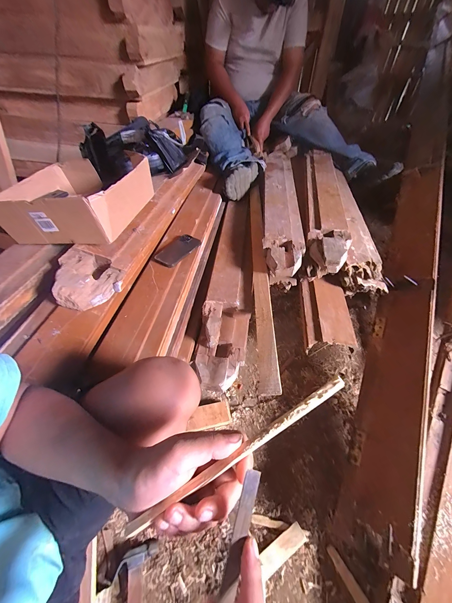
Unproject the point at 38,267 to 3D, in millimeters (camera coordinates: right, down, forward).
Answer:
(-411, -75, 502)

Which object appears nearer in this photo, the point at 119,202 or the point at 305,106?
the point at 119,202

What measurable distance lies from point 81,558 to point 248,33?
6.939 feet

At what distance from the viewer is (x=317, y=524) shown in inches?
21.26

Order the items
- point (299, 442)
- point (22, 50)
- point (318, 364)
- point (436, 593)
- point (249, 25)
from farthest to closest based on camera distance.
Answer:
point (249, 25) → point (22, 50) → point (318, 364) → point (299, 442) → point (436, 593)

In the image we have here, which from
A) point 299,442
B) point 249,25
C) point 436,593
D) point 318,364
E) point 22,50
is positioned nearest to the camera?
point 436,593

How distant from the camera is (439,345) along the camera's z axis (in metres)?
0.611

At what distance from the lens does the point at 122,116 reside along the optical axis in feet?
3.989

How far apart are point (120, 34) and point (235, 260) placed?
3.900ft

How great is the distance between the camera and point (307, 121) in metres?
1.292

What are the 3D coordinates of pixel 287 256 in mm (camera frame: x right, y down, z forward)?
(181, -134, 682)

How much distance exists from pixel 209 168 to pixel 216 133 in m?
0.170

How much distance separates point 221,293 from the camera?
667 mm

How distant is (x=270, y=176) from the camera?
1.072 metres

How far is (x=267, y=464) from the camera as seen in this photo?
2.111 feet

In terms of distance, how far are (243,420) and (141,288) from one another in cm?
48.6

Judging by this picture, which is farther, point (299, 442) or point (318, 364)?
point (318, 364)

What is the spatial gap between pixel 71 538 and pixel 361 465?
0.575m

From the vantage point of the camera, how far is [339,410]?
0.717 m

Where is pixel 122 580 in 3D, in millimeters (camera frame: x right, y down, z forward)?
(-218, 587, 483)

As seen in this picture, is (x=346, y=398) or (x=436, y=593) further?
(x=346, y=398)

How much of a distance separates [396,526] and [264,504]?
10.84 inches

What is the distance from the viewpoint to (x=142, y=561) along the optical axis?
492 mm
